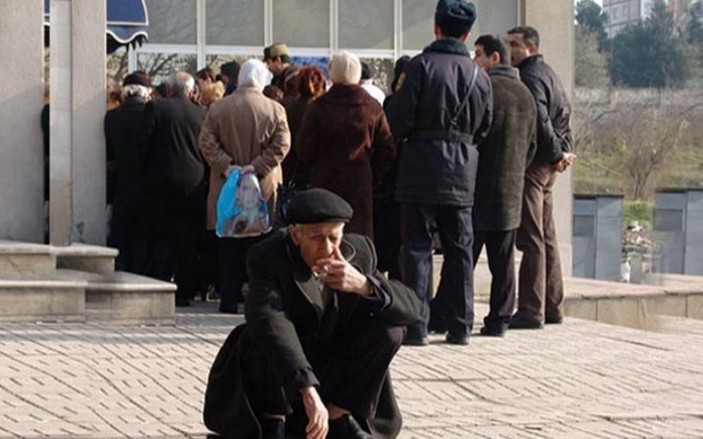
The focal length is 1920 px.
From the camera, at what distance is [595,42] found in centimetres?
6493

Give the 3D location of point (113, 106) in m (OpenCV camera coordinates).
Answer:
(-1.83, -0.87, 14.80)

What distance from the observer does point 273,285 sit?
802 cm

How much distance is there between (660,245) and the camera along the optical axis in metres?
26.1

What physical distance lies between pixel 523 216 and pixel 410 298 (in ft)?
18.0

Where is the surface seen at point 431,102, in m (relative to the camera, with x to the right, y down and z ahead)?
(0.50, -0.74, 12.12)

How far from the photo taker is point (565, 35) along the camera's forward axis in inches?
680

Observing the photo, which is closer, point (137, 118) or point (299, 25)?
point (137, 118)

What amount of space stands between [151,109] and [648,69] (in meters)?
51.9

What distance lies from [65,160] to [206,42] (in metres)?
4.99

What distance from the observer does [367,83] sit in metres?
14.0

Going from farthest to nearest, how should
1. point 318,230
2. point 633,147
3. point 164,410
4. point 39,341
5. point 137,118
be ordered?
1. point 633,147
2. point 137,118
3. point 39,341
4. point 164,410
5. point 318,230

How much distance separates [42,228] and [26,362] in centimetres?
334

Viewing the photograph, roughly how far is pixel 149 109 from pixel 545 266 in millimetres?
3122

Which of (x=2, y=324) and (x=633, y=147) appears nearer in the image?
(x=2, y=324)

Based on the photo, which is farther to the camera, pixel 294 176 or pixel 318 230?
pixel 294 176

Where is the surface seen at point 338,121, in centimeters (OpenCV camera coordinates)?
(-9, -65, 1267)

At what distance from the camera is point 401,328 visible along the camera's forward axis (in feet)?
27.0

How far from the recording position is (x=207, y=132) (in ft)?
44.6

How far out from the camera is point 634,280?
24109 millimetres

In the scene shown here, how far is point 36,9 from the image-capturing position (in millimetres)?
13883

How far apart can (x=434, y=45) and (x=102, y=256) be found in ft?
9.24

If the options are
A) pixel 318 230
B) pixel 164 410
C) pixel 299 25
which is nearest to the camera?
pixel 318 230
